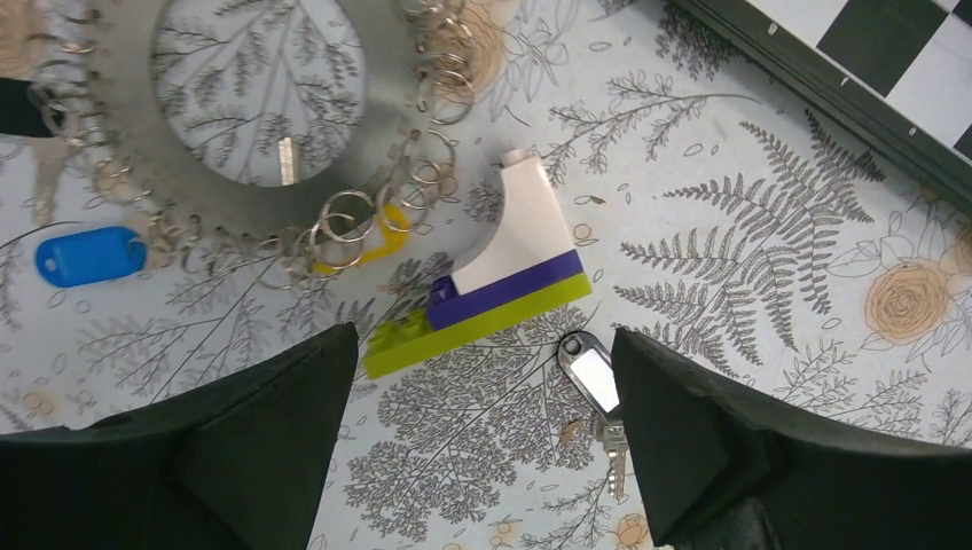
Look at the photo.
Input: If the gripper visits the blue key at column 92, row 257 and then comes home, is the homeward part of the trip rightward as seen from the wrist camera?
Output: Yes.
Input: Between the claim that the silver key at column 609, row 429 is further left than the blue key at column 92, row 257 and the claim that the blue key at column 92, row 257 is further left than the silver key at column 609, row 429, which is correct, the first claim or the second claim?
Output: The second claim.
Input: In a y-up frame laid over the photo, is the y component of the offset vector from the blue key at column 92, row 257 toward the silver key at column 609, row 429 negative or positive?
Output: Negative.
